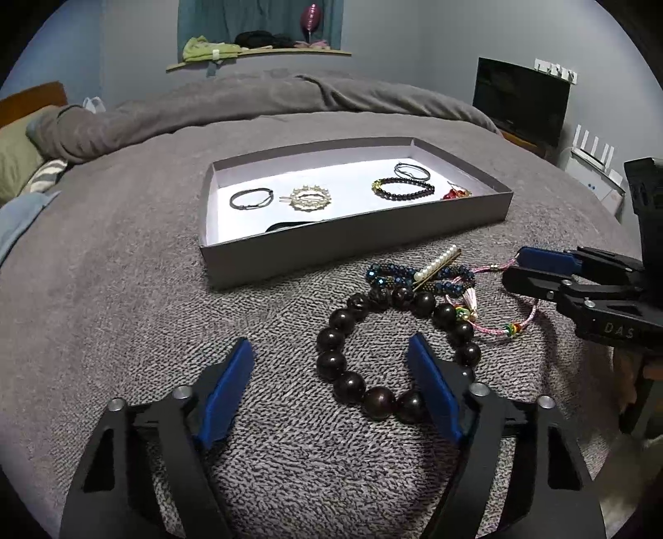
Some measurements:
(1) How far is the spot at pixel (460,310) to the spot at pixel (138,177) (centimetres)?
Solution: 49.4 cm
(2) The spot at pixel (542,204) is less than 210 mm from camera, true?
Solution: no
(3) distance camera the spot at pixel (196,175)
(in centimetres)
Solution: 31.2 cm
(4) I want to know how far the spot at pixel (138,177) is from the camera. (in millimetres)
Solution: 329 mm
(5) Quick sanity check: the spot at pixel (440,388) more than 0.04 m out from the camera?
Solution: yes
